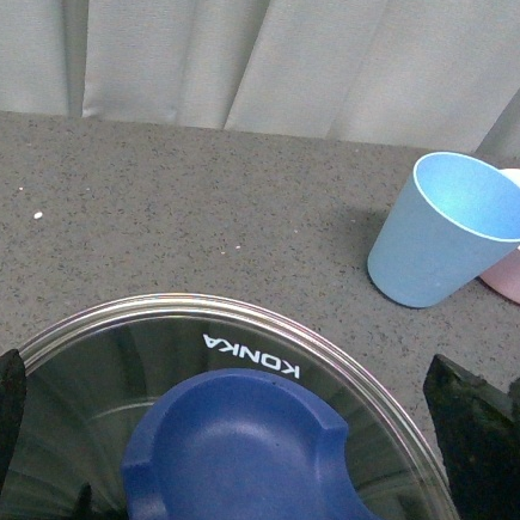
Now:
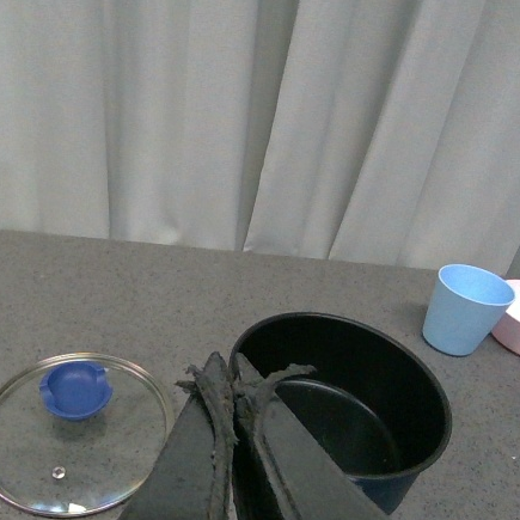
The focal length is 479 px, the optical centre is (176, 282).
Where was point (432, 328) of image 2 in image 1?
[387, 264]
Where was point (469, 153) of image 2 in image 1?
out of view
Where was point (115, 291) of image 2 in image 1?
out of view
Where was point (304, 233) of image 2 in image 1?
[184, 84]
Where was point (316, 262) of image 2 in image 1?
[204, 135]
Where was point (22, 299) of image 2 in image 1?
out of view
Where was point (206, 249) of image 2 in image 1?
[15, 113]
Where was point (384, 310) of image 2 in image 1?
[308, 223]
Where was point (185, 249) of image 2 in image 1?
out of view
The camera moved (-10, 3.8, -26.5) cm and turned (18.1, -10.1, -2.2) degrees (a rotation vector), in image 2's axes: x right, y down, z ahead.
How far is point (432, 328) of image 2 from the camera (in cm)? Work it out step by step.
Match in image 1: (387, 264)
Lens distortion: small
Corrected for the turn = (387, 264) rotated by (-18.1, 10.1, 2.2) degrees = (508, 437)
Shift in y = 437 - 328 = 109 px
Pixels from centre = 437 - 282 = 155 px
Depth = (focal length * move down - pixels from centre * move ahead) / shift = (479 * 3.8 - 155 * (-26.5)) / 109 = (1820.2 - (-4107.5)) / 109 = 5927.7 / 109 = 54.4 cm
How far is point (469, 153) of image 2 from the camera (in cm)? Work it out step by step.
Match in image 1: out of view, so can't triangulate
Depth by eye: about 60.0 cm
